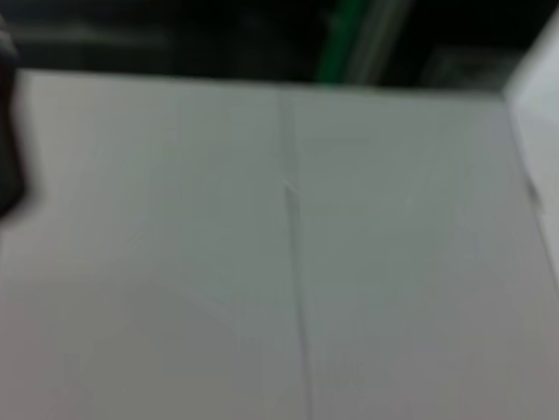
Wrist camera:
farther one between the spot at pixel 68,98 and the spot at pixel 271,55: spot at pixel 271,55
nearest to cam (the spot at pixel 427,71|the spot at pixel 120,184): spot at pixel 120,184
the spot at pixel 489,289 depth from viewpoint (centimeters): 91.4
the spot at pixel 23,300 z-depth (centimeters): 79.6
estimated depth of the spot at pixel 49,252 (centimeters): 82.3
